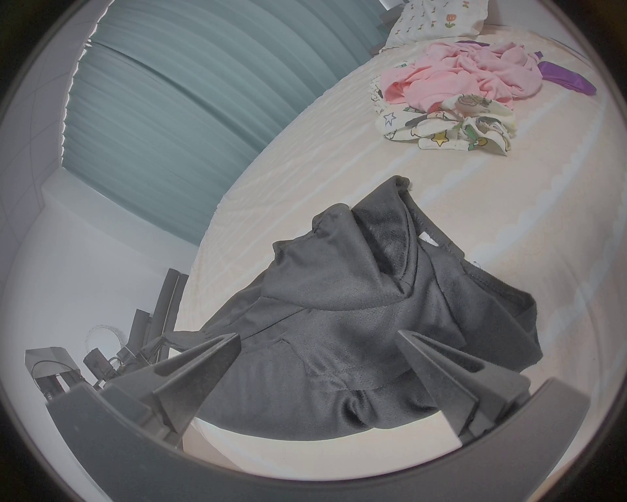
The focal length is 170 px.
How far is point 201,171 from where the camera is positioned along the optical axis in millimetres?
1444

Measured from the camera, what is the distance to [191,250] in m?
2.25

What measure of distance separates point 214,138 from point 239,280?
1561mm

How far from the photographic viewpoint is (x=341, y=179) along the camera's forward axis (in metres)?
0.26

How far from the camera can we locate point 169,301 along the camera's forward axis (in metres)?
1.65

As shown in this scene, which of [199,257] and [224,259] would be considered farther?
[199,257]

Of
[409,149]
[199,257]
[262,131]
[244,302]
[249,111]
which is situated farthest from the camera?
[262,131]

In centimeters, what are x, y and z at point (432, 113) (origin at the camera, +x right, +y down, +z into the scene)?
(14.2, -16.4, 13.9)

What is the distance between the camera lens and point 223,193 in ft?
5.55

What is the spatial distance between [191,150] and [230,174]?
1.495 feet

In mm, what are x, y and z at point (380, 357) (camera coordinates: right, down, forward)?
(49, 76, 104)

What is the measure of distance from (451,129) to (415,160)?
58mm

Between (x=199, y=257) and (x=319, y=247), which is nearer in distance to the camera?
(x=319, y=247)

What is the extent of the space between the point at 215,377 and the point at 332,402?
10.3 cm

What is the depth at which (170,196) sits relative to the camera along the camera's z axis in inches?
62.25

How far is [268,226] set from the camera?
0.36 metres

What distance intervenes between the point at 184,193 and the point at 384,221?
2217mm

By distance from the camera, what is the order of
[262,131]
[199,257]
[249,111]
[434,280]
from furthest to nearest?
[262,131] → [249,111] → [199,257] → [434,280]

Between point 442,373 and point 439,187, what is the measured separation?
0.546ft

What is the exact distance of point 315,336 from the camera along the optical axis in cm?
14.8

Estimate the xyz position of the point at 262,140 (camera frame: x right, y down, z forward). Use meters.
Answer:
(-0.448, -0.978, 1.296)

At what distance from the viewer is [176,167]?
1.34 metres

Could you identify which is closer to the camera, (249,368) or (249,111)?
(249,368)
